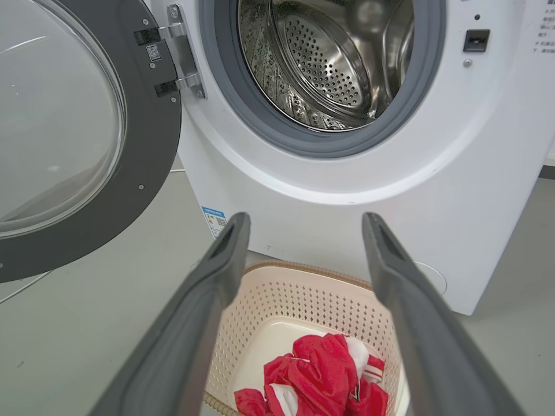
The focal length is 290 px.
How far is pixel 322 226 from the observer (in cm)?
54.2

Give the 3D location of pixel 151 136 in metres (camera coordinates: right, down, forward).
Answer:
(-0.198, -0.112, 0.461)

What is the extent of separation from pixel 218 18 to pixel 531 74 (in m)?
0.409

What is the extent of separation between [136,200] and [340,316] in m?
0.408

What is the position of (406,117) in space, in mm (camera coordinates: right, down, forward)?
(171, -121, 367)

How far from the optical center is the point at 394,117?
1.211ft

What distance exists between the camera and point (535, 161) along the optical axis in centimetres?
30.0

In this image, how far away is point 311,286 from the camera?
0.520 meters

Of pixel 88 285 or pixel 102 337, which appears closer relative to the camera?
pixel 102 337

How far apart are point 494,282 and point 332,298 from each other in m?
0.370

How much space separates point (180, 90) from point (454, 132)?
420 mm

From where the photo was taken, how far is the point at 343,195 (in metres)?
0.487

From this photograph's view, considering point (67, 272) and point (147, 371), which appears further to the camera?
point (67, 272)

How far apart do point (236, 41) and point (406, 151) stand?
0.330 meters

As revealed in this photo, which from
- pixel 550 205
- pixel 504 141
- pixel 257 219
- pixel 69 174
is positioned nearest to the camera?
pixel 504 141

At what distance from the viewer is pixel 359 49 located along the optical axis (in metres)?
0.679

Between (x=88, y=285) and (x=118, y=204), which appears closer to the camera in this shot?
(x=118, y=204)

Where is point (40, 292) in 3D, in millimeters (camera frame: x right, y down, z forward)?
(-629, 224, 789)

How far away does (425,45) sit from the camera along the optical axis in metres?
0.304

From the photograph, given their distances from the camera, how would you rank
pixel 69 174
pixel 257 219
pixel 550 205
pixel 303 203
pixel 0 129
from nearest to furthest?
pixel 0 129 → pixel 69 174 → pixel 303 203 → pixel 257 219 → pixel 550 205

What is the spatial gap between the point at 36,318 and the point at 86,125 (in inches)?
23.33

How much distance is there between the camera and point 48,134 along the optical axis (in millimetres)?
385

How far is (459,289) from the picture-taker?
18.72 inches
